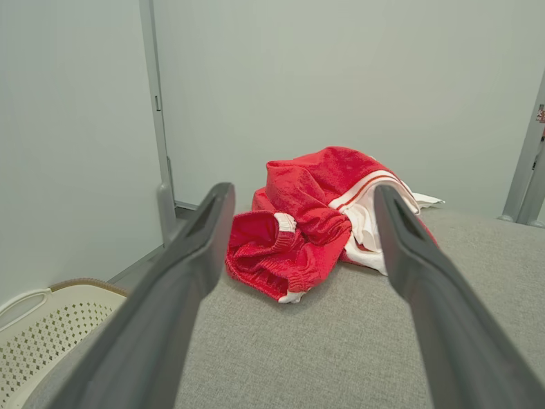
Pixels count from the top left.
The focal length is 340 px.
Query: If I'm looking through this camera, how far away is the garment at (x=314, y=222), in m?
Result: 0.380 meters, roughly.
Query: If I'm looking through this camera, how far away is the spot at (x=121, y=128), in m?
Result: 0.736 meters, roughly.
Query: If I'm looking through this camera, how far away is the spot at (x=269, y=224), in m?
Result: 0.363 meters, roughly.
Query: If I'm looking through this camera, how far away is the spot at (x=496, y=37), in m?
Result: 0.626 meters, roughly.
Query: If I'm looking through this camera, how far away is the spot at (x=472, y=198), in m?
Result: 0.783 meters, roughly.
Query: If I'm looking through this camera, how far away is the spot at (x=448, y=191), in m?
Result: 0.798 meters, roughly.
